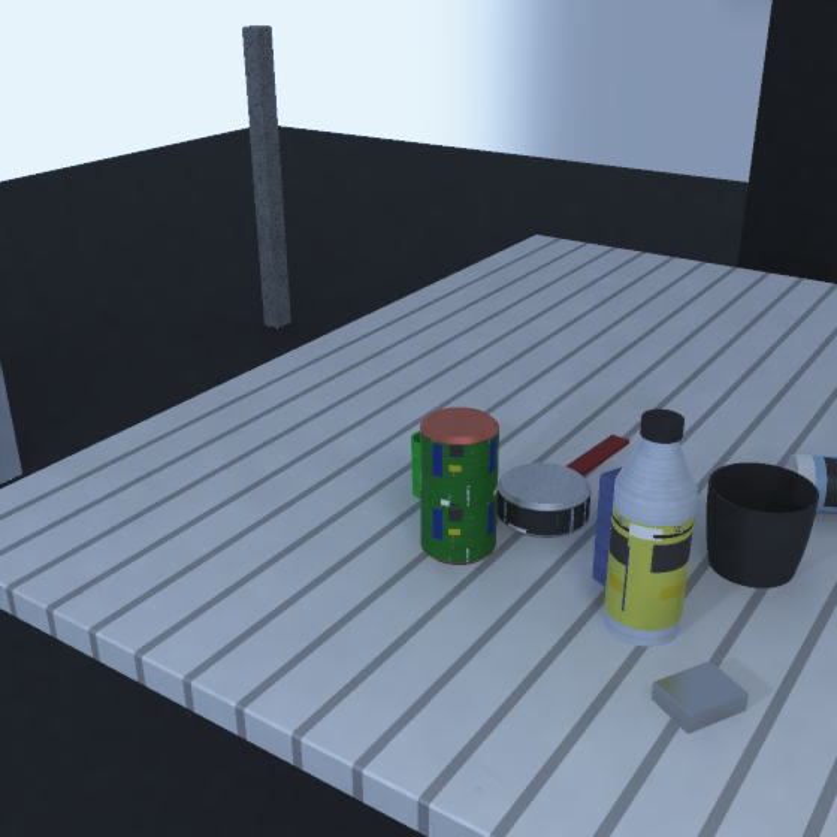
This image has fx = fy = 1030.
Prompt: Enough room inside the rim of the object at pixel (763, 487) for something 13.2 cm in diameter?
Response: No.

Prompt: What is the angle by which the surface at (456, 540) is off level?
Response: 90 degrees.

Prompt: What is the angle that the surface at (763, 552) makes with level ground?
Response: 84 degrees.

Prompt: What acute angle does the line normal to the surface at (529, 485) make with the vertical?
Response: 0 degrees.

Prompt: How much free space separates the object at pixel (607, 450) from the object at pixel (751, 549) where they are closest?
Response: 15.9 cm.

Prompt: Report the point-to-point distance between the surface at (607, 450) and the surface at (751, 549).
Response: 25.4 cm.

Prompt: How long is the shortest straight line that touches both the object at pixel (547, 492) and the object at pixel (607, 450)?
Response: 4.5 cm.

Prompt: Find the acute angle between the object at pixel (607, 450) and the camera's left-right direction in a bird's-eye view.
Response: 50 degrees.

